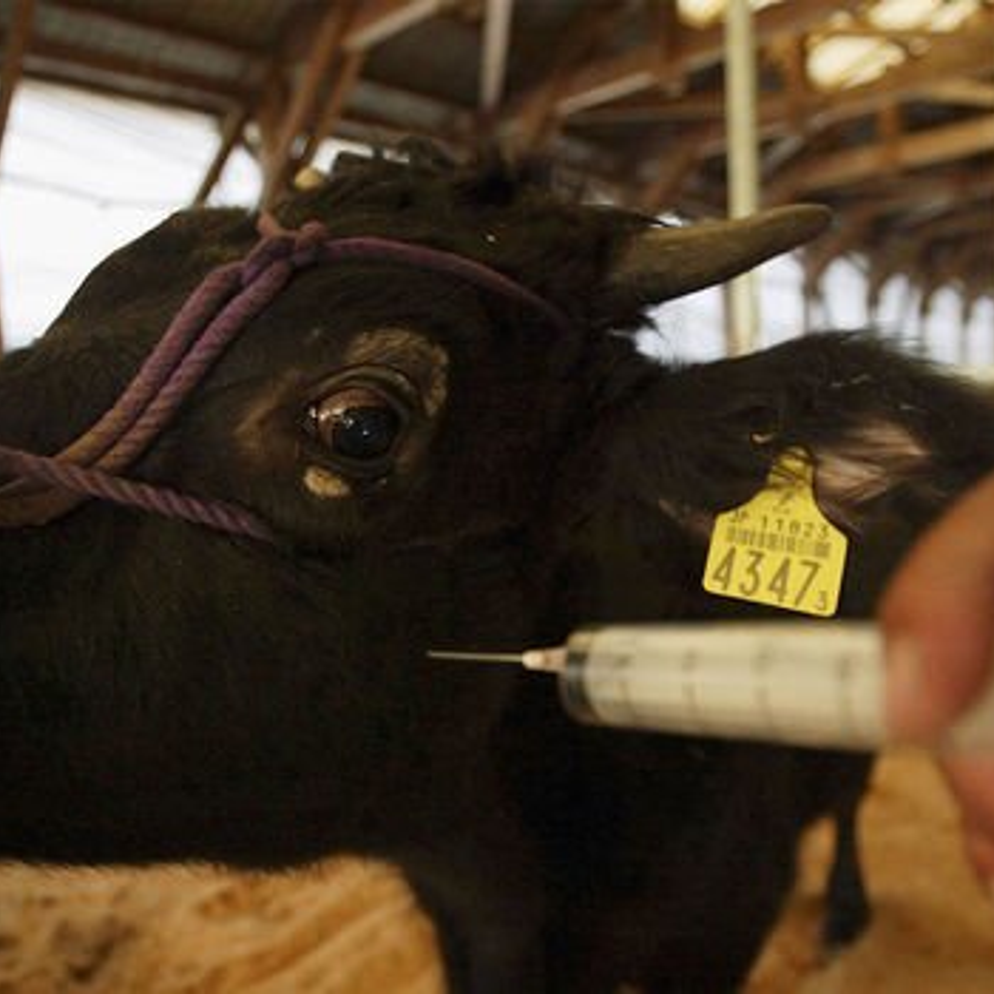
- Jaw opening for the syringe barrel located at <734, 680>?
A. 5 millimeters
B. 10 millimeters
C. 22 millimeters
- C.
- What's the distance from my viewpoint to the syringe located at <844, 688>?
A. 371 millimeters
B. 202 millimeters
- B.
